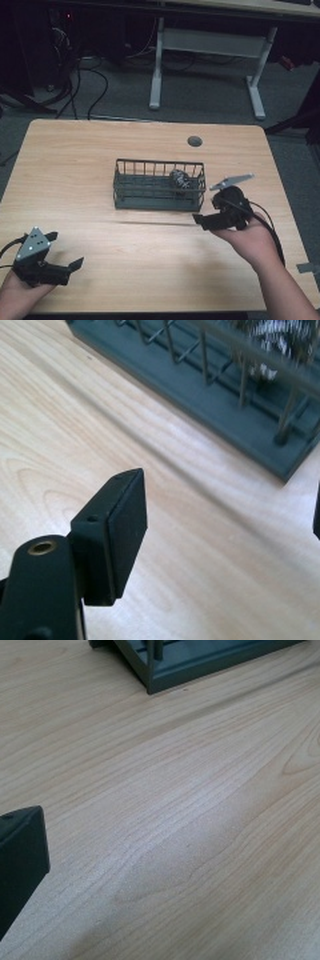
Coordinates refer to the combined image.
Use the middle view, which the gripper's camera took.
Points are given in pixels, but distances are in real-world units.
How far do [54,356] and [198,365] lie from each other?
136 millimetres

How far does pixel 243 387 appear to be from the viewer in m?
0.177

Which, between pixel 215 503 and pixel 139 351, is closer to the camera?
pixel 215 503

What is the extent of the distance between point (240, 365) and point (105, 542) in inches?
6.55

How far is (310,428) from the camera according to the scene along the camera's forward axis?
6.95 inches

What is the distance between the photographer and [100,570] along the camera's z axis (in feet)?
0.248

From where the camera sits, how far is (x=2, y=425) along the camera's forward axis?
25.8cm

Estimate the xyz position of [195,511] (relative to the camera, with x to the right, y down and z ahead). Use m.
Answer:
(0.025, 0.022, 0.201)

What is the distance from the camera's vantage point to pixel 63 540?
0.244 feet

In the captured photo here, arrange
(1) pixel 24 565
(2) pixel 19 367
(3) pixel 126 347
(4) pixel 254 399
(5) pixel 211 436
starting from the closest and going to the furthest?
1. (1) pixel 24 565
2. (4) pixel 254 399
3. (5) pixel 211 436
4. (3) pixel 126 347
5. (2) pixel 19 367

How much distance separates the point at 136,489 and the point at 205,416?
128 millimetres

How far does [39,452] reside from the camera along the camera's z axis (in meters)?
0.242

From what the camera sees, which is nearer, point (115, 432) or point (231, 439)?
point (231, 439)

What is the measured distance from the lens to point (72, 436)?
241mm

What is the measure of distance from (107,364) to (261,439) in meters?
0.149

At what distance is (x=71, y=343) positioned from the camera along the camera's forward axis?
0.273m

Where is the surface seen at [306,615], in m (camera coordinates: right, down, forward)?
(0.089, 0.084, 0.166)

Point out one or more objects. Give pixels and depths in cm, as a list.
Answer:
- basket (225, 405): 20.1 cm
